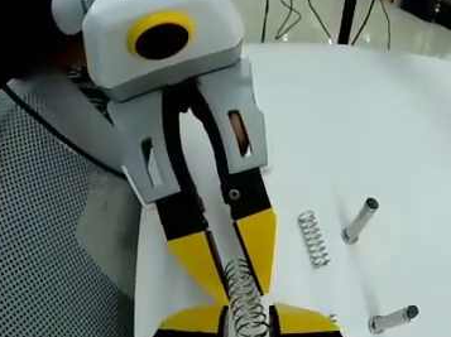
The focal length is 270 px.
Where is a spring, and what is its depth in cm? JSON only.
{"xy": [249, 317], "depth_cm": 11.8}
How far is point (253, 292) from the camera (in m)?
0.132
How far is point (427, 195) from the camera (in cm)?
25.9
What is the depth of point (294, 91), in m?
0.371
